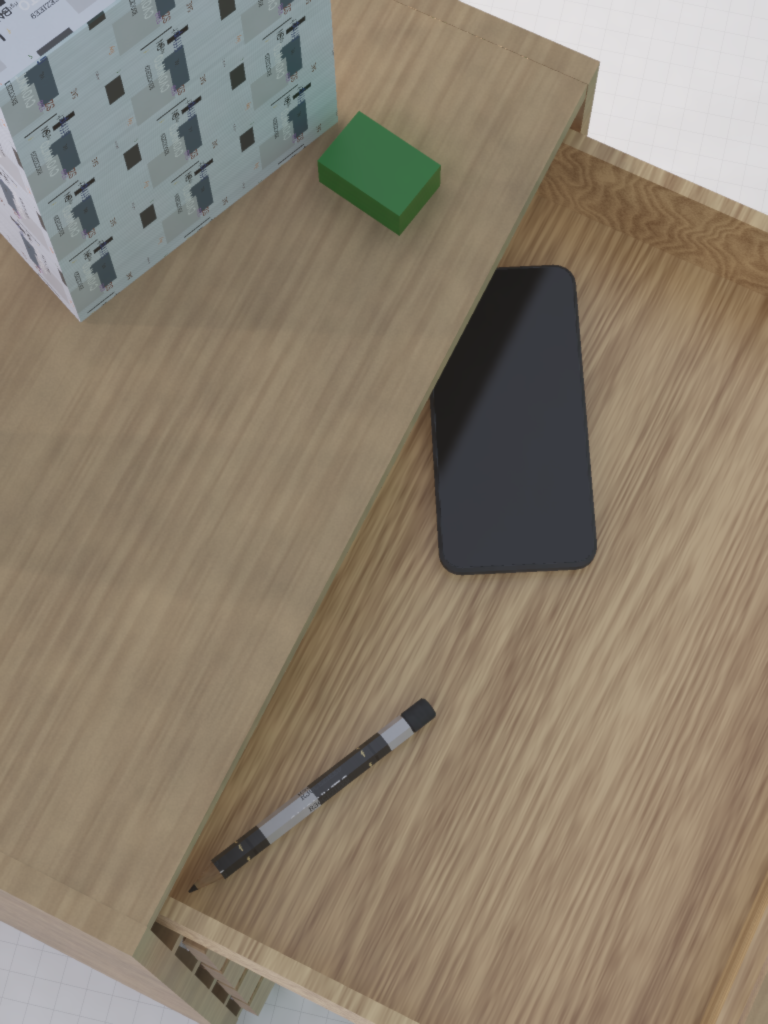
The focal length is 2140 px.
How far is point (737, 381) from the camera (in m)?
1.012
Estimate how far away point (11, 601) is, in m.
0.887
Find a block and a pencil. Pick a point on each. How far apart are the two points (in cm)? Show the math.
Block: at (379, 173), depth ≈ 92.3 cm
Pencil: at (316, 793), depth ≈ 94.4 cm
Difference across the image ≈ 27.2 cm
Depth difference = 94.4 - 92.3 = 2.1 cm
Total distance = sqrt(difference across the image^2 + depth difference^2) = sqrt(27.2^2 + 2.1^2) = 27.3 cm
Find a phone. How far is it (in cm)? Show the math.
Position in the image: (515, 432)
Edges: (501, 267), (519, 572)
Apparent size = sqrt((519 - 501)^2 + (572 - 267)^2) = 306 px
Actual size ≈ 15.1 cm
Distance from the camera = focal length * actual size / apparent size = 2140 * 15.1 / 306 = 105.6 cm
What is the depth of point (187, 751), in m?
0.868
